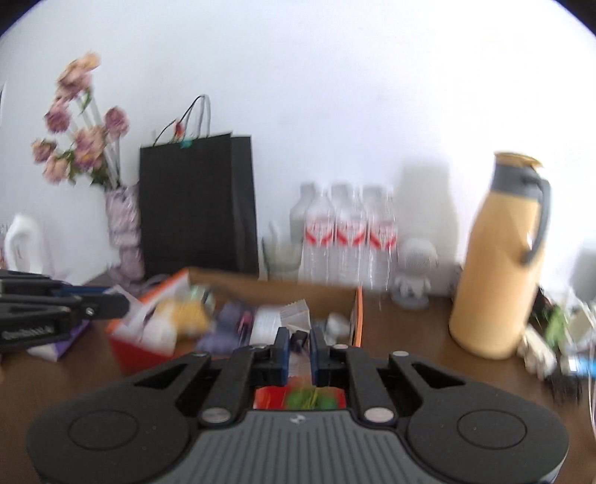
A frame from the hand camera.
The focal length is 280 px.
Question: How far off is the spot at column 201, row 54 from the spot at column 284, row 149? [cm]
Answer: 33.3 centimeters

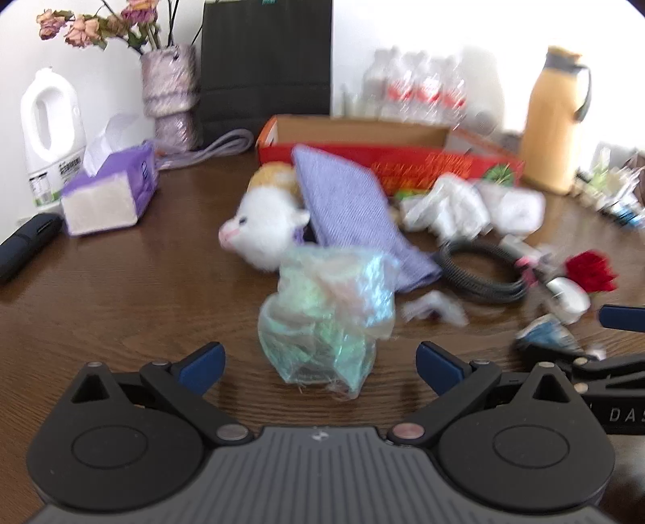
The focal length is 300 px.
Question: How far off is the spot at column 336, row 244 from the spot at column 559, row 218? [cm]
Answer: 38.2 centimeters

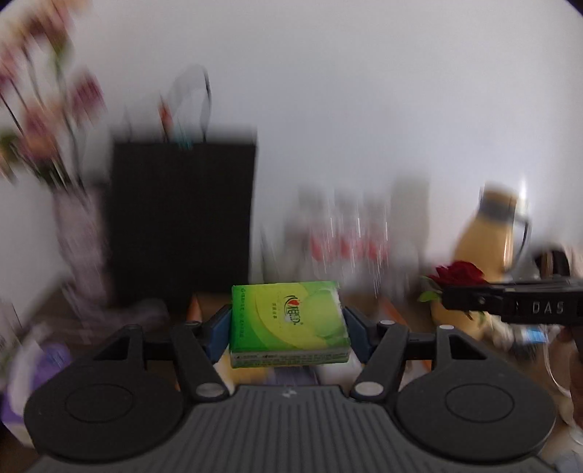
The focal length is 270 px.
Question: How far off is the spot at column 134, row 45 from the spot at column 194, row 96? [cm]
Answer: 18.1 centimeters

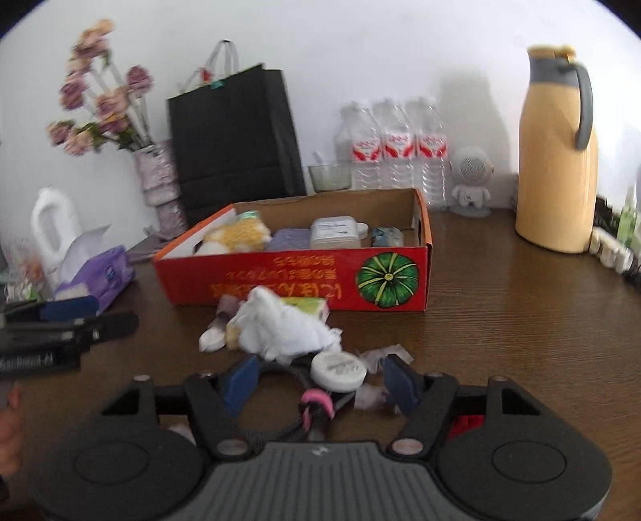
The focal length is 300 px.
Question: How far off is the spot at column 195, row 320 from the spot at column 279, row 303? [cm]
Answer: 15.1 centimeters

